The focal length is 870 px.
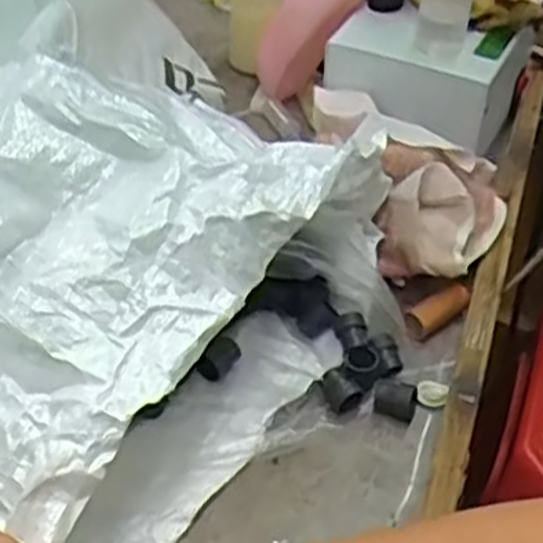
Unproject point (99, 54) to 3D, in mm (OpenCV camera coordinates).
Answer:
(-121, -153, 639)

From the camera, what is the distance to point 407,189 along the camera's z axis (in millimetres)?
571

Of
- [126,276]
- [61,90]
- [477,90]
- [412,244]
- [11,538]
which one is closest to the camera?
[11,538]

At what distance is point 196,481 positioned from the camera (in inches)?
19.35

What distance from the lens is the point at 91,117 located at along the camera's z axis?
0.49 meters

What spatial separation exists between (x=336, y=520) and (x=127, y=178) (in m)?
0.22

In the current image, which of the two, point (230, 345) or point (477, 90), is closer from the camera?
point (230, 345)

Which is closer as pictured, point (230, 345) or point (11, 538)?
point (11, 538)

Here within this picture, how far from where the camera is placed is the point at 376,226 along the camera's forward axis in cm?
58.8

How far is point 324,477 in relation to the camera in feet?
1.65

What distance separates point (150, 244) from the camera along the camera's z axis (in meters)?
0.44

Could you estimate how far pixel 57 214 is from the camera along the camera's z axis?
0.48 m

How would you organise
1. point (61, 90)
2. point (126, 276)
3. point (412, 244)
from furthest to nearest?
point (412, 244) > point (61, 90) > point (126, 276)

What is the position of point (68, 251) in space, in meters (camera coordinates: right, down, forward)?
(-0.105, -0.010, 0.460)

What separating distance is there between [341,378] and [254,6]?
44.4cm

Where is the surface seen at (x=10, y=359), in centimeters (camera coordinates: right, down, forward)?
(-13.3, 4.5, 44.9)

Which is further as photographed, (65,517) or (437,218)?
(437,218)

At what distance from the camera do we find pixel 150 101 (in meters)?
0.52

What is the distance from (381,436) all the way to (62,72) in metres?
0.28

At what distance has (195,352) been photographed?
16.89 inches

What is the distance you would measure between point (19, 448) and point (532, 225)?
0.88m

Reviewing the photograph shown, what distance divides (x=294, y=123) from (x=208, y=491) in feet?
1.29

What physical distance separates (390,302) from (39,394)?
8.66 inches
